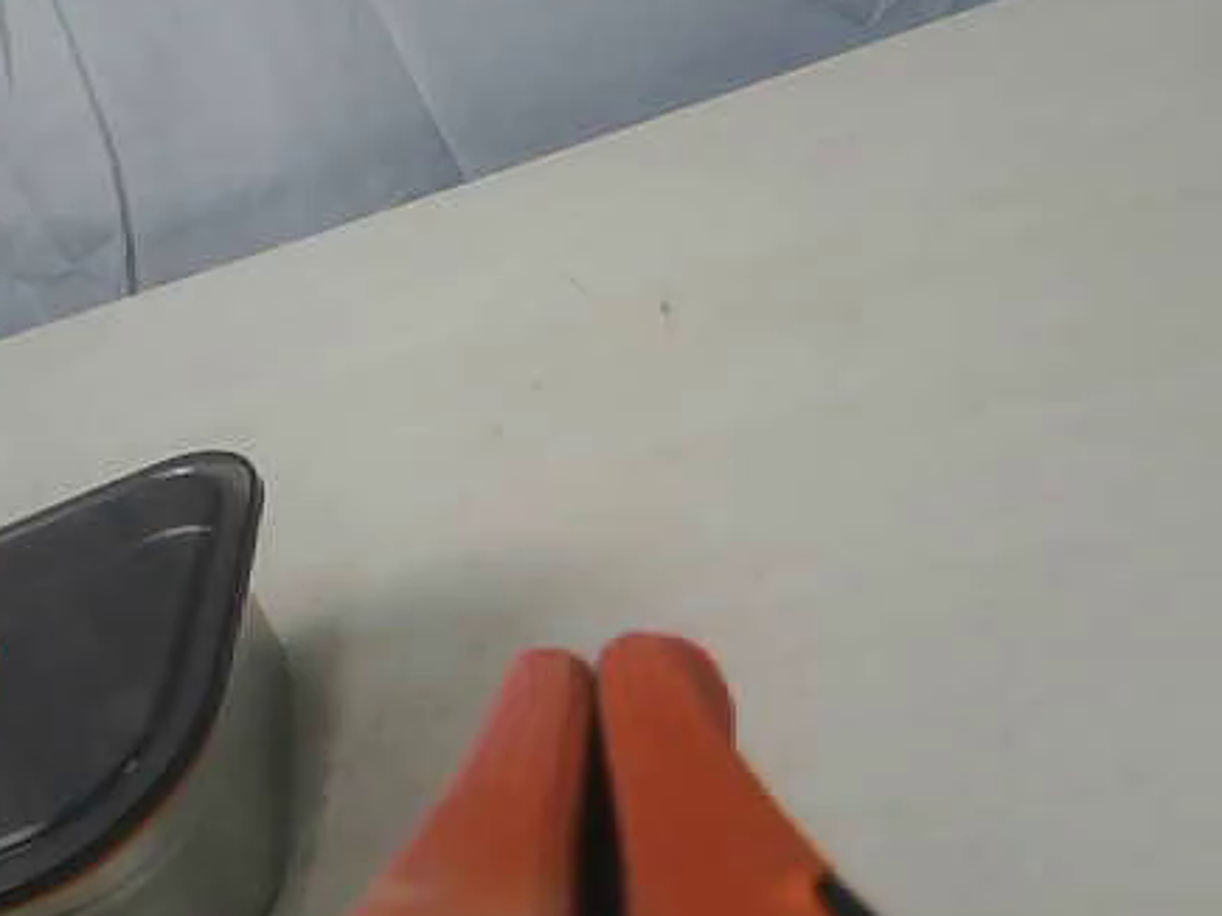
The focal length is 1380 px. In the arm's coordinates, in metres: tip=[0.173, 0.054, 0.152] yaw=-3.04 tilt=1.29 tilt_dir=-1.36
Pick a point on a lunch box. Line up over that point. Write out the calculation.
Lunch box: pixel (141, 861)
Going straight down, the gripper lands: below the picture
Offset right in the picture: about -0.156 m
Offset up in the picture: about 0.108 m
Picture right, in the arm's axes = (cos(yaw), sin(yaw)) = (cos(-3.04), sin(-3.04)) = (-0.995, -0.101)
Picture up, in the arm's axes = (-sin(yaw), cos(yaw)) = (0.101, -0.995)
Move = offset right * picture right + offset up * picture up = -0.156 * (-0.995, -0.101) + 0.108 * (0.101, -0.995) = (0.166, -0.092) m
Goal = tip + move = (0.173, 0.054) + (0.166, -0.092) = (0.339, -0.038) m
Distance to move = sqrt(0.166^2 + (-0.092)^2) = 0.190 m
Lined up before the move (within 0.02 m)? 0.190 >= 0.02, so no
